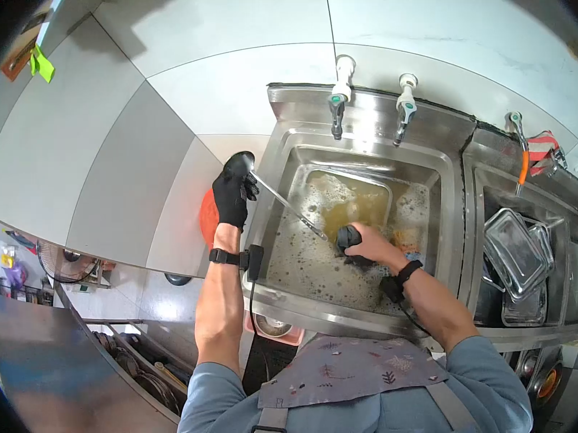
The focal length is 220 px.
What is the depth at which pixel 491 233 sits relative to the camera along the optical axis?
0.49 metres

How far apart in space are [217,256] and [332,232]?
0.36 m

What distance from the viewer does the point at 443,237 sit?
0.46 metres

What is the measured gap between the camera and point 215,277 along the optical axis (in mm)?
372

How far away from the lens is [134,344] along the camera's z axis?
126.0 cm

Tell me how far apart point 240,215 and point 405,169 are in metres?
0.53

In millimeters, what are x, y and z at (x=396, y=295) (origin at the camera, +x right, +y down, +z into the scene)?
(239, 176, 435)

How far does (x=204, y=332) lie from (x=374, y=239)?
0.42m

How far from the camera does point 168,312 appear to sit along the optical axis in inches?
66.07

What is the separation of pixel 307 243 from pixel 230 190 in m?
0.31

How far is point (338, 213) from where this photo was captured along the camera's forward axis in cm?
65.8

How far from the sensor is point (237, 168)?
0.43m

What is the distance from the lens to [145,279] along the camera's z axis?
1.87 meters

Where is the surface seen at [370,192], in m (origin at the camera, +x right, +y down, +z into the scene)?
(0.254, -0.077, 0.662)

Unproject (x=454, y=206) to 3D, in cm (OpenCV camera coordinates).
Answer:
(43.2, -3.0, 46.6)

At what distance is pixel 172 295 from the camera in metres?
1.77

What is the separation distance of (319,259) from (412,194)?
0.36 metres
